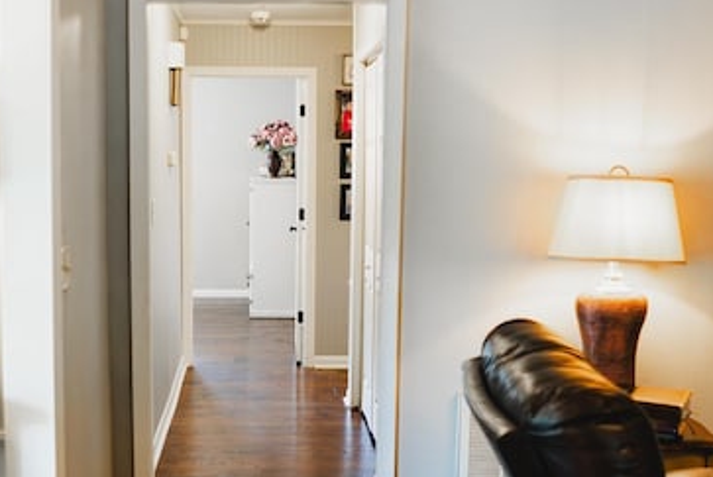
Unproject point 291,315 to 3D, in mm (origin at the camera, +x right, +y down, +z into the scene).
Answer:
(-622, 730, 8082)

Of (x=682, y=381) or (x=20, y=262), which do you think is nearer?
(x=20, y=262)

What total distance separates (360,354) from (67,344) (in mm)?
3101

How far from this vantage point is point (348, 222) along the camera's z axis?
6.21 metres

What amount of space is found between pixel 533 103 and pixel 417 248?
0.63 meters

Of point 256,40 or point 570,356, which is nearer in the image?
point 570,356

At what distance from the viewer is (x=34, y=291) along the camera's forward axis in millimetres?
1938

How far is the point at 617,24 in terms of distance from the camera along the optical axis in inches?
120

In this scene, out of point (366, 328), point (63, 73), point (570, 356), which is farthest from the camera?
point (366, 328)

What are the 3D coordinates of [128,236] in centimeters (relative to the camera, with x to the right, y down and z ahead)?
(-79, -1, 288)

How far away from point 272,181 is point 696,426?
5.45 meters

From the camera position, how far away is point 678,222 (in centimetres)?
295

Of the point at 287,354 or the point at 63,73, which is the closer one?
the point at 63,73

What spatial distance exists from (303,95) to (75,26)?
3.99 m

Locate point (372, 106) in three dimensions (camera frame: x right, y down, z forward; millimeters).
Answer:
(80, -732, 4832)

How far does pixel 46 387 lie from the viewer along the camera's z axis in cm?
196

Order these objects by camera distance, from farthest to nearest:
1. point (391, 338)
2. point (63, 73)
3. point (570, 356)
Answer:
1. point (391, 338)
2. point (63, 73)
3. point (570, 356)

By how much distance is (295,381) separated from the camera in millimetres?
5763

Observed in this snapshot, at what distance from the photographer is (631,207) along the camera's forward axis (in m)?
2.74

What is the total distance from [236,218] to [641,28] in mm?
6451

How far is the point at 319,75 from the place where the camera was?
615 cm

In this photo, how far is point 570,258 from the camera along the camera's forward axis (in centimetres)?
279

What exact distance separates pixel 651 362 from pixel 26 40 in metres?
2.36
